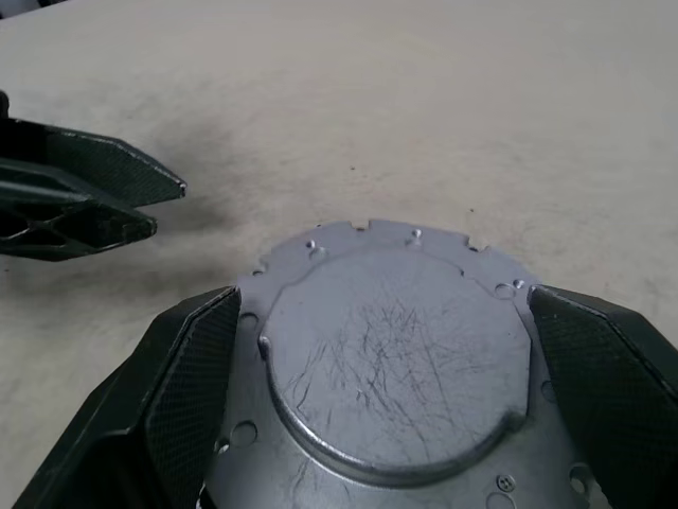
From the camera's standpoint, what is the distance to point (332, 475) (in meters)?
0.08

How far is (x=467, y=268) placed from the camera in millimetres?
110

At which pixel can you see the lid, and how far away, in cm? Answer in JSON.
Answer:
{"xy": [392, 351], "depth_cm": 9.0}

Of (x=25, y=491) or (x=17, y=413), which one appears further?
(x=17, y=413)

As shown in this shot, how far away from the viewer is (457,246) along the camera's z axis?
116 mm

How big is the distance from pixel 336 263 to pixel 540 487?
0.209 ft

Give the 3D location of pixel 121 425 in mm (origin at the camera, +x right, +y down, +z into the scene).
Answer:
(-28, 23, 55)

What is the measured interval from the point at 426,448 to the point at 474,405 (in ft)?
0.04

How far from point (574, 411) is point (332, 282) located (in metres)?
0.06

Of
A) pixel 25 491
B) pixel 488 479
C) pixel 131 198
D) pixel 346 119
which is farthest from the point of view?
pixel 346 119

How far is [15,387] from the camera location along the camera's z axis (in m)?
0.13

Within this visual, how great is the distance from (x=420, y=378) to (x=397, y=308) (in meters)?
0.02

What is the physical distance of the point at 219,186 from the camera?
0.667ft

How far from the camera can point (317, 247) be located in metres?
0.12

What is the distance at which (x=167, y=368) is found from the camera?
6.4 cm

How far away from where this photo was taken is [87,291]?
0.523 ft

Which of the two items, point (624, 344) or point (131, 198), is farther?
point (131, 198)

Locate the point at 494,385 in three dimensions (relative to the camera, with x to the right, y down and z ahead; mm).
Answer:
(32, 26, 84)
